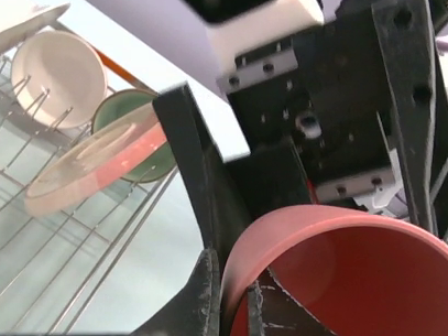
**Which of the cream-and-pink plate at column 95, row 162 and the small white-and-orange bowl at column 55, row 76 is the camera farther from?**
the small white-and-orange bowl

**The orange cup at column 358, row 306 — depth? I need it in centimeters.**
~16.5 centimeters

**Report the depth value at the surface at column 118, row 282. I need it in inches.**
~19.7 inches

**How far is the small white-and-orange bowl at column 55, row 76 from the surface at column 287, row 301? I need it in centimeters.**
~53.5 centimeters

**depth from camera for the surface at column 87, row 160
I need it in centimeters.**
~43.0 centimeters

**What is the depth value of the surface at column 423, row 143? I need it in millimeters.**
~180 millimeters

